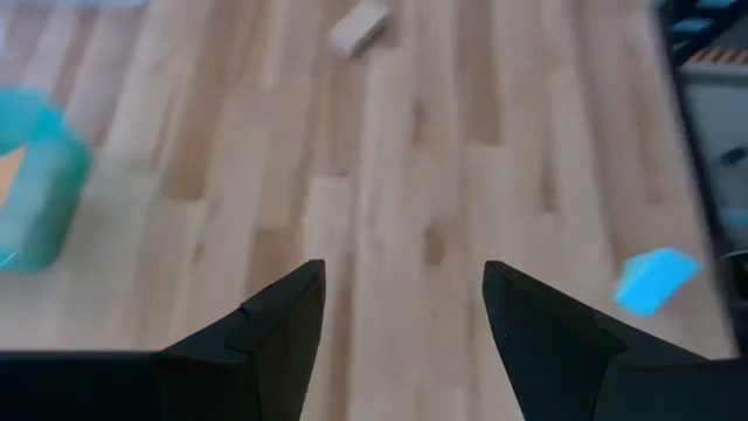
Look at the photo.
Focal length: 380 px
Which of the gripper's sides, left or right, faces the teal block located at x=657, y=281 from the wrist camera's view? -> Right.
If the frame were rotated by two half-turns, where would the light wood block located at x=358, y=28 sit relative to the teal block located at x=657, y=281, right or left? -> Left.
